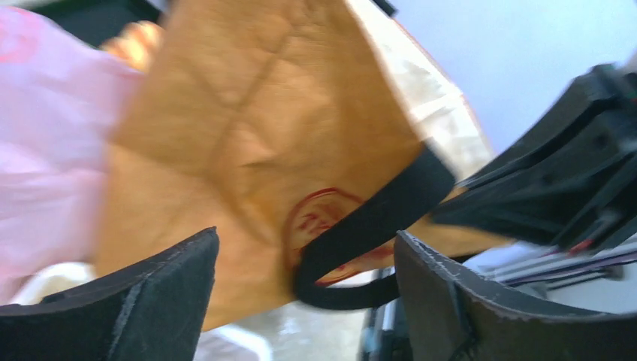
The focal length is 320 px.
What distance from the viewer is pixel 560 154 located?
0.559 ft

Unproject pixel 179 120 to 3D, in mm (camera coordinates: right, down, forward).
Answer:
(-111, -48, 248)

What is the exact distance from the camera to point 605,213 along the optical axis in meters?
0.172

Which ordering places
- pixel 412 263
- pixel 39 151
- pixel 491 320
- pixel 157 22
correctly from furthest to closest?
pixel 157 22, pixel 39 151, pixel 412 263, pixel 491 320

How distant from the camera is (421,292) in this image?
0.356ft

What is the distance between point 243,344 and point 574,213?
0.952 feet

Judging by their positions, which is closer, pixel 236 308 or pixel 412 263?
pixel 412 263

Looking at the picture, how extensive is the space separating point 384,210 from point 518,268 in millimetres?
651

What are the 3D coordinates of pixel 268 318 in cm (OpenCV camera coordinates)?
(-7.2, 17.7, 42.0)

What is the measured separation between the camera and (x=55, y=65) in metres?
0.238

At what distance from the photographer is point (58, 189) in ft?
0.717

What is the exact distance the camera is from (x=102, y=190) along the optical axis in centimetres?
26.0

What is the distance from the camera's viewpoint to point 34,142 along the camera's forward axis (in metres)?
0.224

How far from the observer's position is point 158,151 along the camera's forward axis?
0.260 metres

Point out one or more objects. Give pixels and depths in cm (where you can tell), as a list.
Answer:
- pink bag (46, 150): 23.0 cm
- paper bag (264, 128)

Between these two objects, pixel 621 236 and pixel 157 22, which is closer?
pixel 621 236

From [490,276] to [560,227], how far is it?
0.638 m

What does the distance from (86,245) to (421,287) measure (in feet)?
0.916
